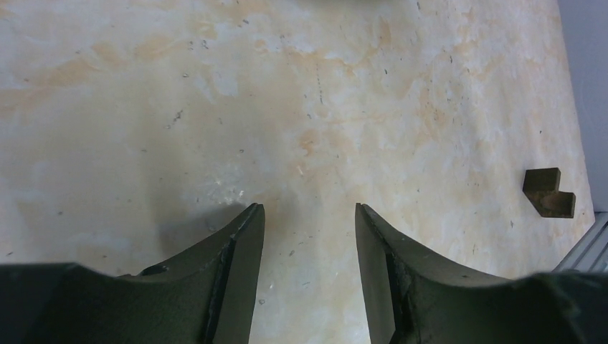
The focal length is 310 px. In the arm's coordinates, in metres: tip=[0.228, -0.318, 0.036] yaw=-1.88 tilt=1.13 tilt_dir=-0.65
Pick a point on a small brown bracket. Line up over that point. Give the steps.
Small brown bracket: pixel (548, 193)
Where the gripper would land: (284, 213)
Offset right in the picture ≈ 0.310 m
Offset up in the picture ≈ 0.026 m
Picture right, in the arm's axes = (cos(yaw), sin(yaw)) = (cos(-1.88), sin(-1.88)) = (-0.304, -0.953)
Picture up, in the arm's axes = (-sin(yaw), cos(yaw)) = (0.953, -0.304)
Move = offset right · picture right + offset up · picture up = 0.310 · (-0.304, -0.953) + 0.026 · (0.953, -0.304) = (-0.069, -0.303) m
New position = tip + move = (0.228, -0.318) + (-0.069, -0.303) = (0.159, -0.621) m
Distance to move = √((-0.069)² + (-0.303)²) = 0.311 m
Lined up already (within 0.02 m)? 0.311 ≥ 0.02, so no
